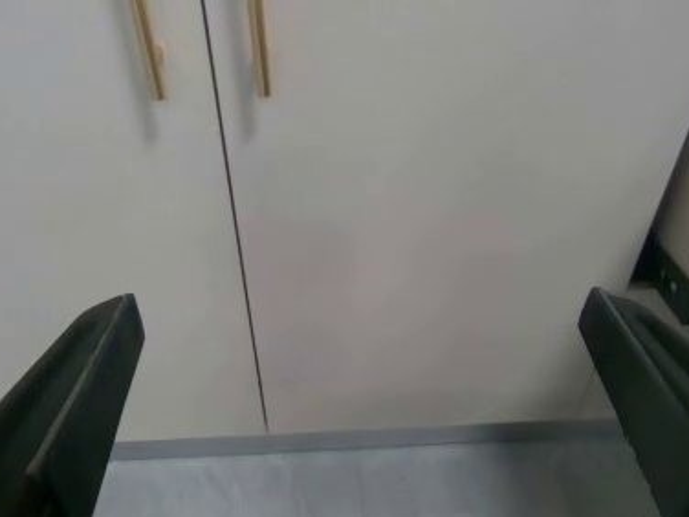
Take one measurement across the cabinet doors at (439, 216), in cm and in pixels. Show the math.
True size ≈ 39.8 cm
Edge pixels: (240, 216), (651, 216)
Size in pixels = 651 − 240 = 411 px
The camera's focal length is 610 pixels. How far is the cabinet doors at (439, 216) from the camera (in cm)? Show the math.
Distance from the camera = focal length × true size ÷ size in pixels = 610 × 39.8 ÷ 411 = 59.1 cm
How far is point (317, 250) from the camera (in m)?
0.587
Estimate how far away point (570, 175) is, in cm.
55.0
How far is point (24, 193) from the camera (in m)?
0.518
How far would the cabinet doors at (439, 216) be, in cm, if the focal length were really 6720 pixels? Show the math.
Distance from the camera = focal length × true size ÷ size in pixels = 6720 × 39.8 ÷ 411 = 650.7 cm
